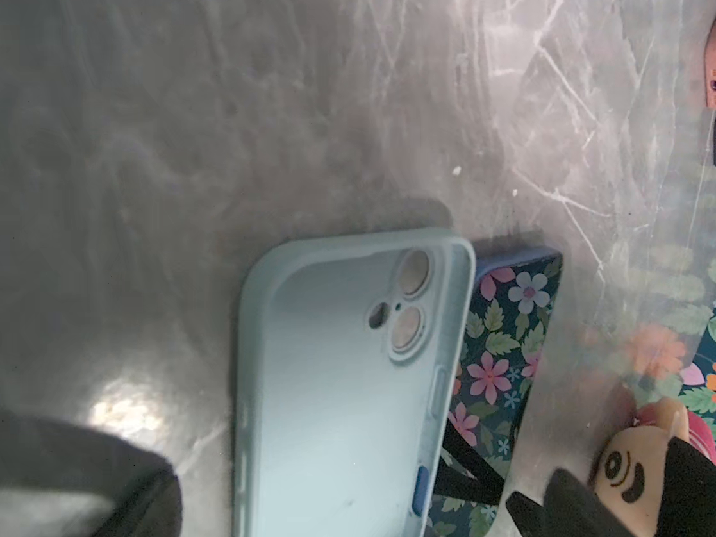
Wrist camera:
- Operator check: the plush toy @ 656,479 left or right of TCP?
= right
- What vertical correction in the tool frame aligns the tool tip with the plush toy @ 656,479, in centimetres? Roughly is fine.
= down 21
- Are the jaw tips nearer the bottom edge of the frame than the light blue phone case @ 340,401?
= yes
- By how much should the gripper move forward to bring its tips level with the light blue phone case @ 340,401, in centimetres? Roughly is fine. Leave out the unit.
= 3
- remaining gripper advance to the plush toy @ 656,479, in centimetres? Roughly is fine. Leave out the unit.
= 16
